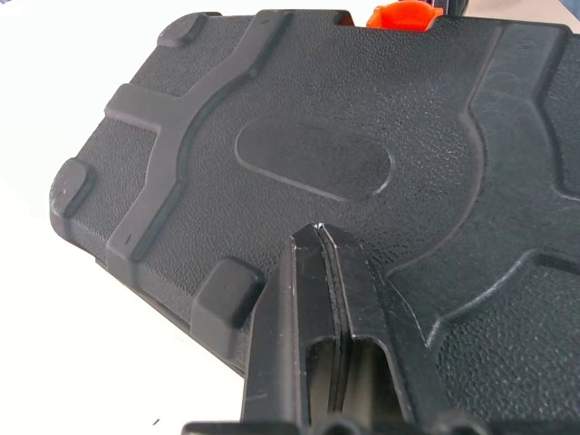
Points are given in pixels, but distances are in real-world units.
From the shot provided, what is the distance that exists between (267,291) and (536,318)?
0.06 meters

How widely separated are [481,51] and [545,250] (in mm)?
68

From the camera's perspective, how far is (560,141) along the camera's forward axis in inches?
3.85

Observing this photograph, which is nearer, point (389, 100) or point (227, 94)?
point (389, 100)

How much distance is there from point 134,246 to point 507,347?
119 millimetres

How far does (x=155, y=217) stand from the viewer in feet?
0.44

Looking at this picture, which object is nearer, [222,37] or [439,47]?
[439,47]

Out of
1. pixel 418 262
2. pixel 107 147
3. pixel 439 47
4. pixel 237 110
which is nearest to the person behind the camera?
pixel 418 262

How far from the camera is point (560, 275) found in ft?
0.27

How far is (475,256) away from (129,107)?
160 millimetres

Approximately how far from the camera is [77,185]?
0.16m

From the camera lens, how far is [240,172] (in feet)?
0.43

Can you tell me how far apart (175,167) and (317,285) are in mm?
97

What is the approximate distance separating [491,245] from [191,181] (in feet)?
0.34

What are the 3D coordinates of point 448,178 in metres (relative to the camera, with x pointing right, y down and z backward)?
(0.045, -0.011, -0.101)

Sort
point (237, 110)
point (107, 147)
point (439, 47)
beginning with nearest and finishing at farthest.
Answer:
point (439, 47) → point (237, 110) → point (107, 147)

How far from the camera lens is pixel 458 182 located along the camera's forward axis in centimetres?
9.9

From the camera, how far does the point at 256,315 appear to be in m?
0.07

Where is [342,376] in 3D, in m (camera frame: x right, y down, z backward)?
(0.009, 0.027, -0.061)

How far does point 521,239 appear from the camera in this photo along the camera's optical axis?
3.48 inches

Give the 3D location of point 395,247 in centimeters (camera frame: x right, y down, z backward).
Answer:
(2.8, 0.8, -9.7)

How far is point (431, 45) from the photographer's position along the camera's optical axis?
121 mm

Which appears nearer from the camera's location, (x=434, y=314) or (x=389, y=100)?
(x=434, y=314)
